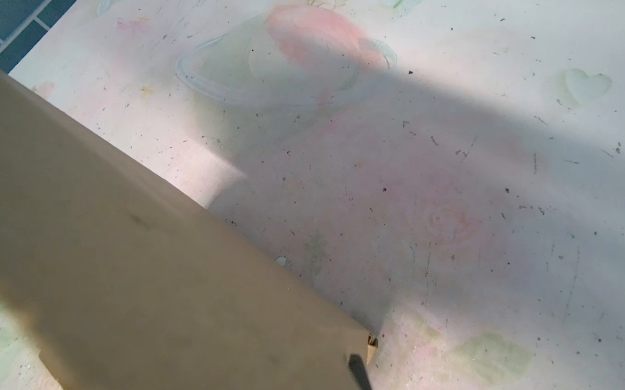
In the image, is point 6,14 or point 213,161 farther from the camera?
point 6,14

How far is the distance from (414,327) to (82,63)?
55.5 centimetres

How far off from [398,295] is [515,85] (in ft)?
0.662

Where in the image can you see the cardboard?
(105, 263)

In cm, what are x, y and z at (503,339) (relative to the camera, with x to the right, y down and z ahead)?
(13.0, 9.2, 20.0)

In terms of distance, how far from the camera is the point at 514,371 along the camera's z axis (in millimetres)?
192

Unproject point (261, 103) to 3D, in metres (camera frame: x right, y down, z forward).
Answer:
(-0.053, -0.093, 0.345)

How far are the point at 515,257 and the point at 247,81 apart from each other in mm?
314

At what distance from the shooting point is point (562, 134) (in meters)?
0.234

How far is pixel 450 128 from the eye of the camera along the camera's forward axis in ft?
0.873

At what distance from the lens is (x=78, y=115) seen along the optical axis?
17.29 inches

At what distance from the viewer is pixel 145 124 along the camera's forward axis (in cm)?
39.1

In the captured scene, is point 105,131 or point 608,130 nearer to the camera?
point 608,130

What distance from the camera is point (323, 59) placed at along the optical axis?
34.2cm

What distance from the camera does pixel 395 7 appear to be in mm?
338

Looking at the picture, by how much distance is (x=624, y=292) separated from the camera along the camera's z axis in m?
0.187

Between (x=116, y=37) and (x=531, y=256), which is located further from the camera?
(x=116, y=37)

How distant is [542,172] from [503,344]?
127 millimetres
